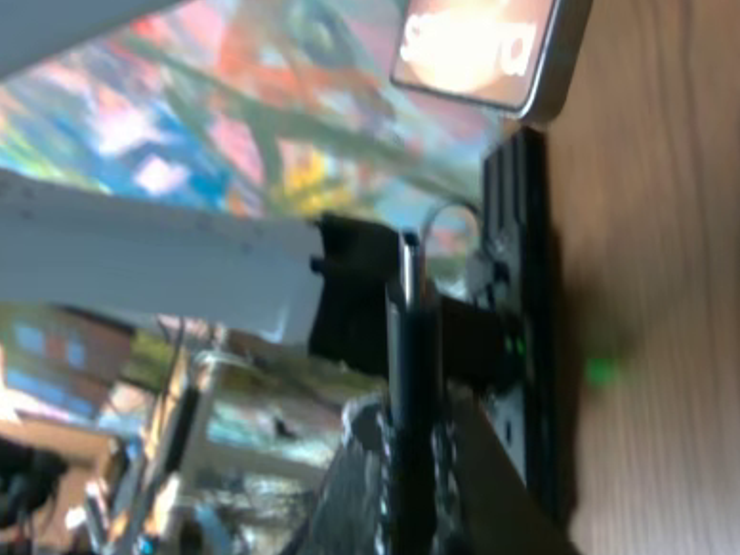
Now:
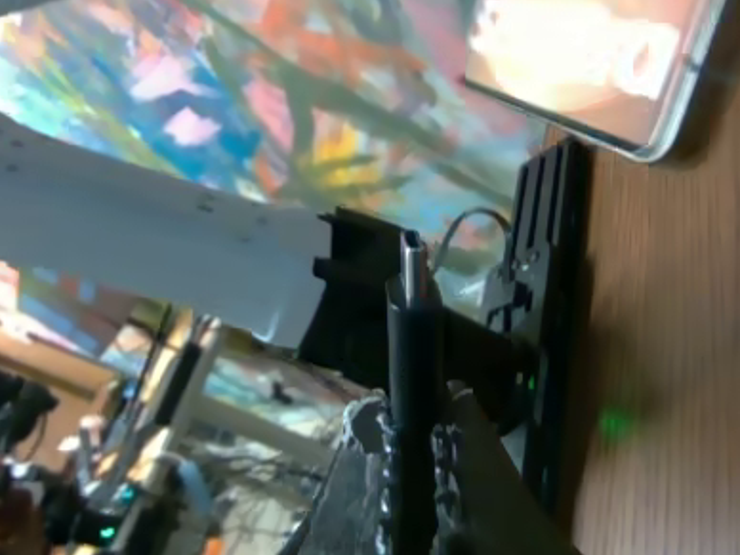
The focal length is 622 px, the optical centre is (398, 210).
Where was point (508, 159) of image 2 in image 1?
[472, 161]
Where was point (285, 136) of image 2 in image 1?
[254, 170]
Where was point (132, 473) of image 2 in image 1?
[149, 527]
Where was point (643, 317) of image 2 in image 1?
[608, 270]
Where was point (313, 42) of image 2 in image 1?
[270, 76]
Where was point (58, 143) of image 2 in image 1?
[63, 189]
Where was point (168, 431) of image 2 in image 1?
[179, 481]
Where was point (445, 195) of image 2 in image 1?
[418, 204]
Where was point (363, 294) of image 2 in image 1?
[359, 284]
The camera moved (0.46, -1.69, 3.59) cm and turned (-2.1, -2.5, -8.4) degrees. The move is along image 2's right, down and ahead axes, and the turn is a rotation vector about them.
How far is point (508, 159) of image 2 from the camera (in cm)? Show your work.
Same point in image 1: (472, 161)
Lens distortion: small
Without the rotation = (472, 161) rotated by (2.1, 2.5, 8.4) degrees = (508, 151)
Shift in y = 151 - 159 = -8 px, too small to triangulate
Estimated depth ≈ 108.0 cm
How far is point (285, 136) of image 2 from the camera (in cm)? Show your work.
Same point in image 1: (254, 170)
Lens distortion: small
Without the rotation = (254, 170) rotated by (2.1, 2.5, 8.4) degrees = (291, 129)
Shift in y = 129 - 136 = -7 px, too small to triangulate
Estimated depth ≈ 119.4 cm
